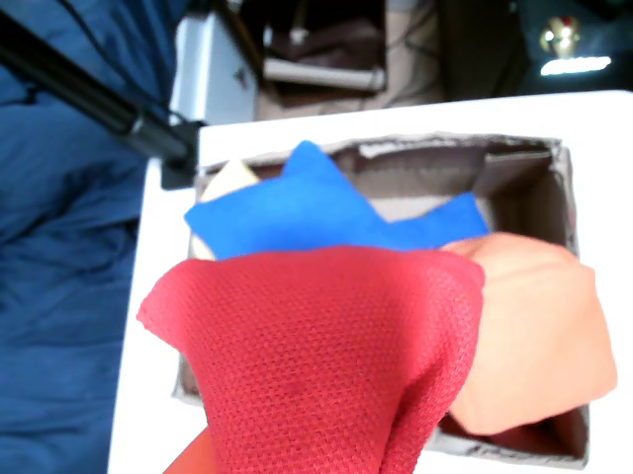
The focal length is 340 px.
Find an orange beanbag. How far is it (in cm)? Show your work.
Pixel: (534, 337)
Endpoints: (500, 233), (539, 421)
Apparent span = √((539 - 500)² + (421 - 233)²) = 192 px
Real span ≈ 7.0 cm
Distance = focal length × real span / apparent span = 340 × 7.0 / 192 = 12.4 cm
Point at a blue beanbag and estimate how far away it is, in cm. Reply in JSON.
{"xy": [316, 202], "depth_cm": 16.1}
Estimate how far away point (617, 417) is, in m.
0.20
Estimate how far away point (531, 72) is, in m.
0.35
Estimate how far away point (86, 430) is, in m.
0.35
